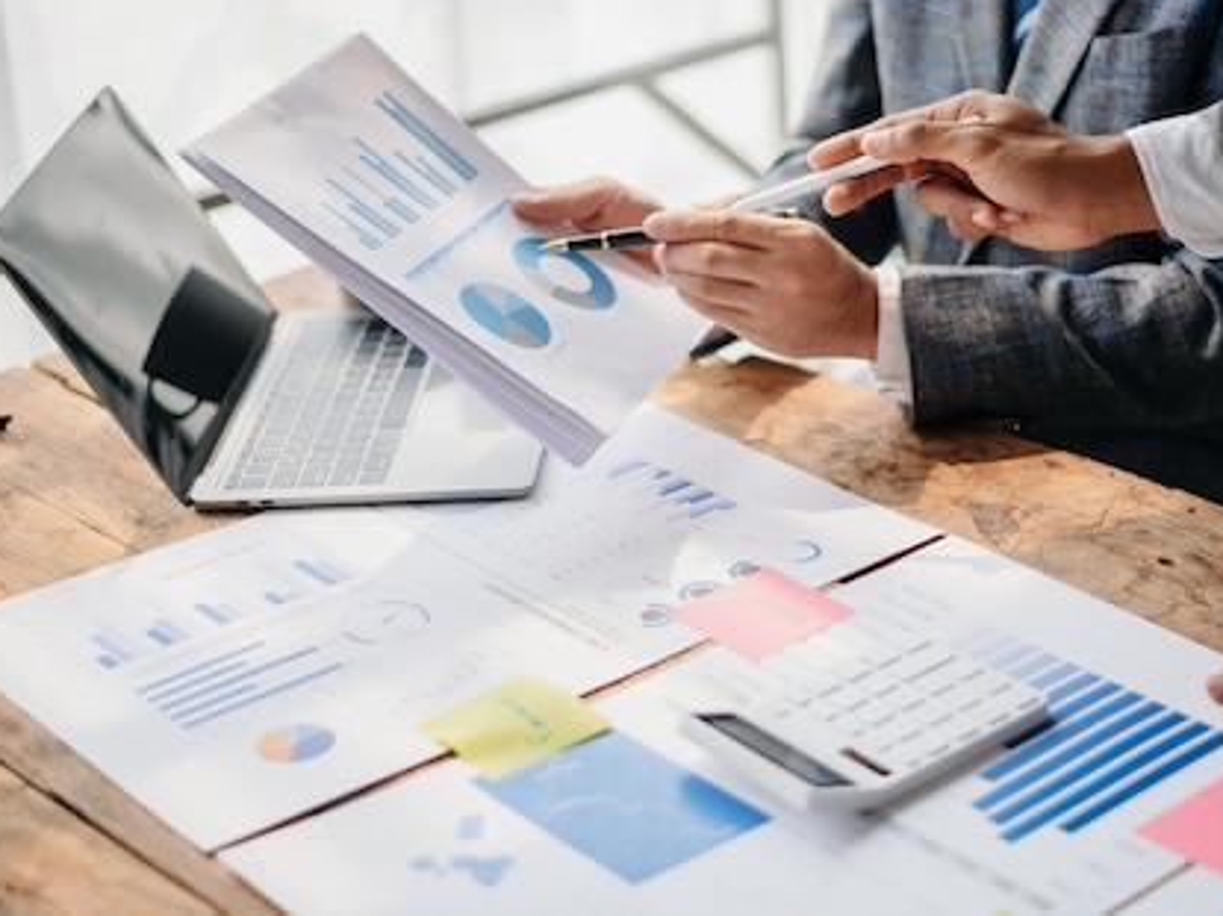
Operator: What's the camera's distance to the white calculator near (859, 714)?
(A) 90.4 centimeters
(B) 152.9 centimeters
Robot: B
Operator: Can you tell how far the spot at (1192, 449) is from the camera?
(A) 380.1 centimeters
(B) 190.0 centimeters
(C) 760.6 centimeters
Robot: B
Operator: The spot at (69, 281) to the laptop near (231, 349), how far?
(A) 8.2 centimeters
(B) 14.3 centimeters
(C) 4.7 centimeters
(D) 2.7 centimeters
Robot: B
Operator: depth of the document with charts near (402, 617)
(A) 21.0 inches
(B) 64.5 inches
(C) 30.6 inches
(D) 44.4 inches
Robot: B
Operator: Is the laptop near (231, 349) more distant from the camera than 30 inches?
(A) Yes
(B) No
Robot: A
